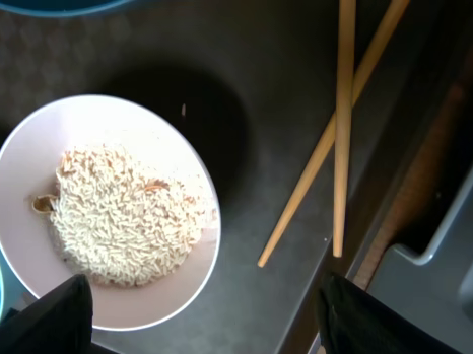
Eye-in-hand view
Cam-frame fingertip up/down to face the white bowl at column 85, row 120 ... up
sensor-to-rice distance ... 191 mm
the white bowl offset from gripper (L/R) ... 60 mm left
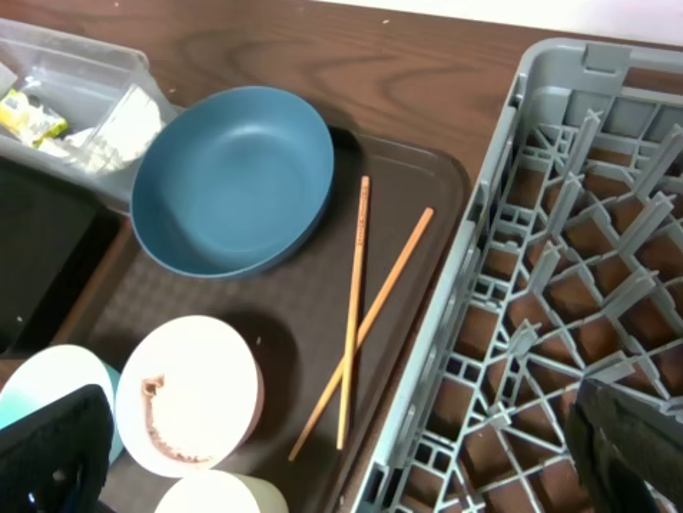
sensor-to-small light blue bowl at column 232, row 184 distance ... 480 mm
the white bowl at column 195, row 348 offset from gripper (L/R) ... 120 mm left
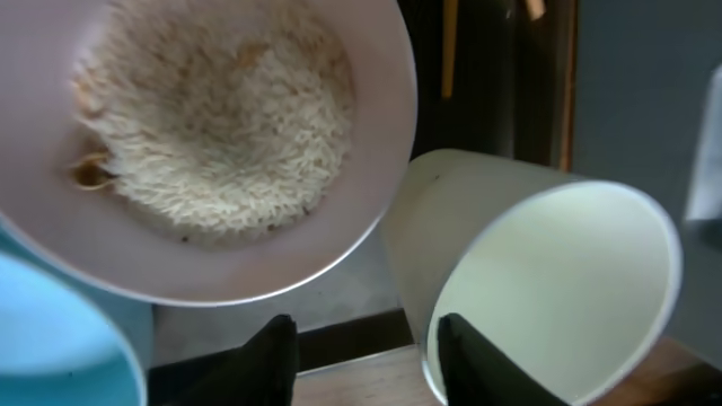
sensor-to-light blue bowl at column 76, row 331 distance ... 159 mm
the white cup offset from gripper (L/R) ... 66 mm right
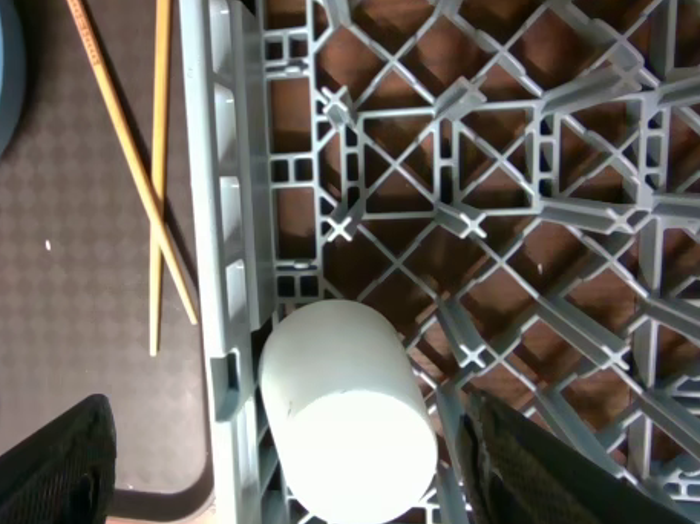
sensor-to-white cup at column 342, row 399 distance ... 179 mm
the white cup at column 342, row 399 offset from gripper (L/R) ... 23 mm right
